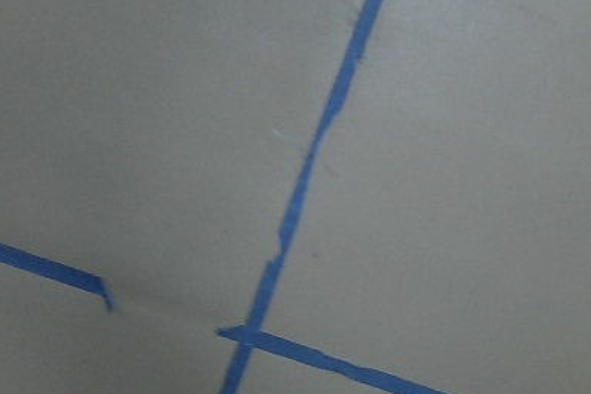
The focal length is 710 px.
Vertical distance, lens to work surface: 41.3 cm.
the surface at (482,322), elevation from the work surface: 0.0 cm.
